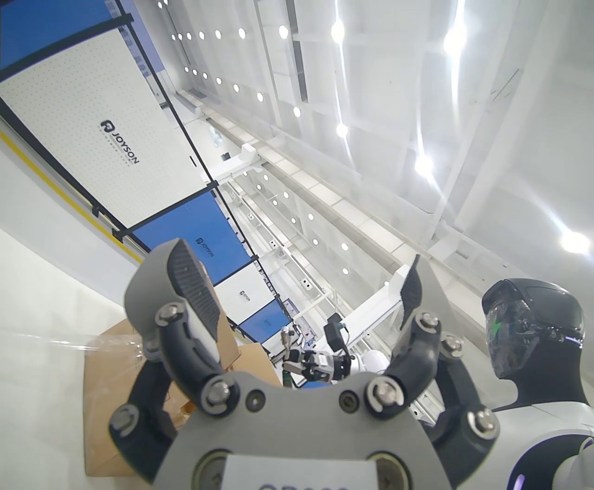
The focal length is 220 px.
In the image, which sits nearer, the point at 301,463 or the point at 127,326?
the point at 301,463

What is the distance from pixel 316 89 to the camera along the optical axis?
5704 millimetres

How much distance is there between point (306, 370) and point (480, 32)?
5.093 meters

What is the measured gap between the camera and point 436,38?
3407 mm

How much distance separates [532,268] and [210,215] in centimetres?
613.7

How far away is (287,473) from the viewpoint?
0.043 metres

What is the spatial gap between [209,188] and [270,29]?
18.171 ft

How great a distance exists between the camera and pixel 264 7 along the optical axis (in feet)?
16.209

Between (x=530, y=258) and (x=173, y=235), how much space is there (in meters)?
6.361

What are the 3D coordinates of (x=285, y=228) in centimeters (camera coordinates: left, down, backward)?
(66.4, -66.1, -872.0)

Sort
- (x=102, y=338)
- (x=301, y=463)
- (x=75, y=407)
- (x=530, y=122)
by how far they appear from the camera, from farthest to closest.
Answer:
1. (x=530, y=122)
2. (x=102, y=338)
3. (x=75, y=407)
4. (x=301, y=463)

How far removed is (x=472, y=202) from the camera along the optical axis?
4520 mm

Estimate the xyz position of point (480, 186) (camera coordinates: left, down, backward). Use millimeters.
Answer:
(-3491, -1147, -4234)

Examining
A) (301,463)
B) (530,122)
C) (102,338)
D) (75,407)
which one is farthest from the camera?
(530,122)

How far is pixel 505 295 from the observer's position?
0.483m

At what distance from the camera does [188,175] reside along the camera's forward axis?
2.283 m

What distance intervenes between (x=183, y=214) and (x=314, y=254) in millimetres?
6325

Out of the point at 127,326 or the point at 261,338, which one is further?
the point at 261,338

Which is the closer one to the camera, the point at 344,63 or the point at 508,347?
the point at 508,347

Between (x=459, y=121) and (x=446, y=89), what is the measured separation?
630mm

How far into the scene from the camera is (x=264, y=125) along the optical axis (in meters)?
8.223

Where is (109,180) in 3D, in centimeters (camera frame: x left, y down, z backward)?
(177.2, -59.1, -194.0)

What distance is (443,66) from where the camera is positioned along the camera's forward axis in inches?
142.56
